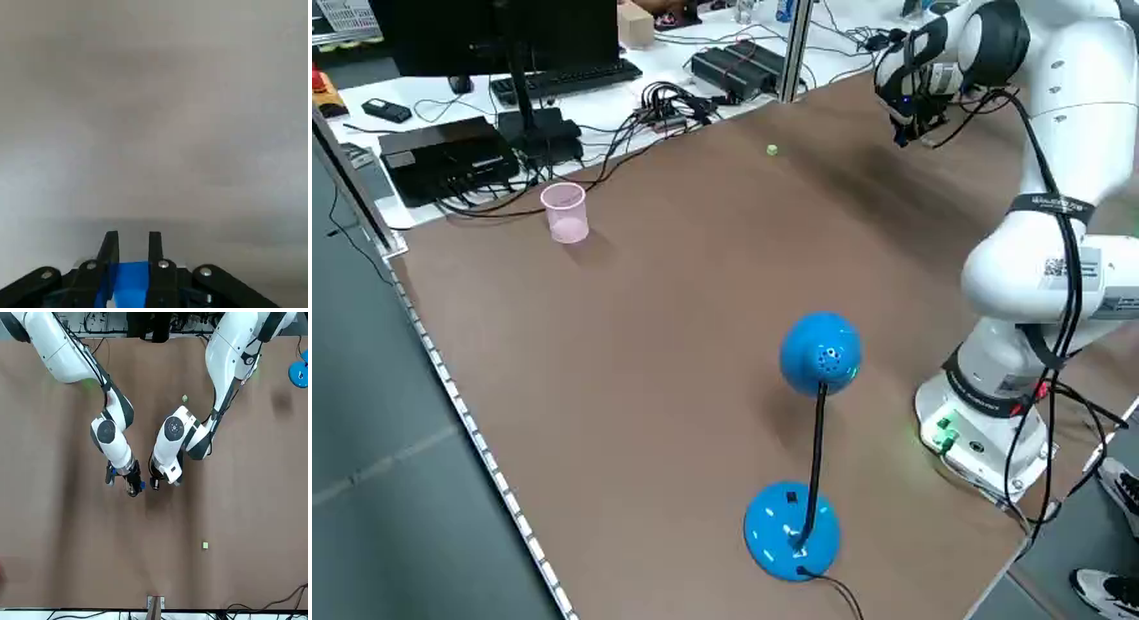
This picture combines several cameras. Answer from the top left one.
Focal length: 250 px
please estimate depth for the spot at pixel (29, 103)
approximately 7.6 inches
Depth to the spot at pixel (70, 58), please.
approximately 7.0 inches
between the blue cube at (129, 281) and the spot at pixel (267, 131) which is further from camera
the spot at pixel (267, 131)
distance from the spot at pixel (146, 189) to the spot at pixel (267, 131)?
approximately 4.0 inches
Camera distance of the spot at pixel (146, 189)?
approximately 8.1 inches
